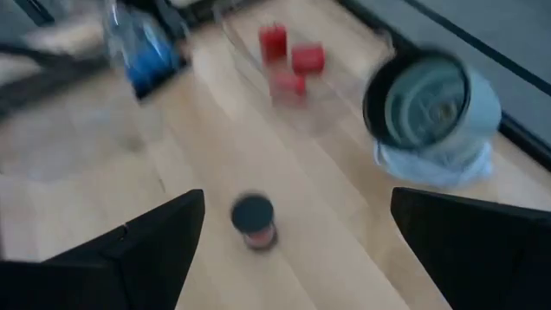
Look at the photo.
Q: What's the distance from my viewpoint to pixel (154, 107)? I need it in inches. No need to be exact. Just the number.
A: 20
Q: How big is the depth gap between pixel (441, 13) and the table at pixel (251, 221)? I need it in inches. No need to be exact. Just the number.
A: 57
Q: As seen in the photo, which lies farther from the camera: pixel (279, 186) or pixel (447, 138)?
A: pixel (279, 186)
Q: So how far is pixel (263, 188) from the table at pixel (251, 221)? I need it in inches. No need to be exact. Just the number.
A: 5
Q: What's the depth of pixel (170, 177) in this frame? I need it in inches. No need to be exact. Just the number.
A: 17
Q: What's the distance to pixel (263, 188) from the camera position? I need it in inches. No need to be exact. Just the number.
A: 16
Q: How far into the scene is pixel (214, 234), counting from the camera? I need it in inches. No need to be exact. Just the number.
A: 15
